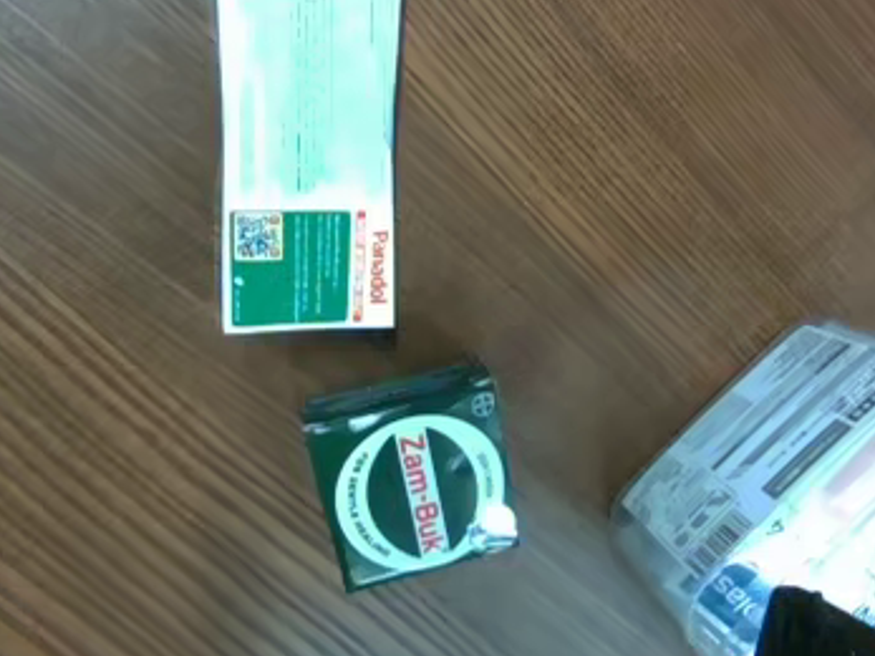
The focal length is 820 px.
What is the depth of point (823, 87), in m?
0.277
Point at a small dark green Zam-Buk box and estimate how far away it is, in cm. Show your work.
Location: (407, 445)
Opposite edges: (394, 385), (437, 567)
Size in pixels = sqrt((437 - 394)^2 + (567 - 385)^2) = 187 px
Real size ≈ 6.4 cm
Depth = focal length * real size / size in pixels = 820 * 6.4 / 187 = 28.1 cm
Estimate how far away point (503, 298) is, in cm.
27.7
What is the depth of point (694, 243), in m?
0.284
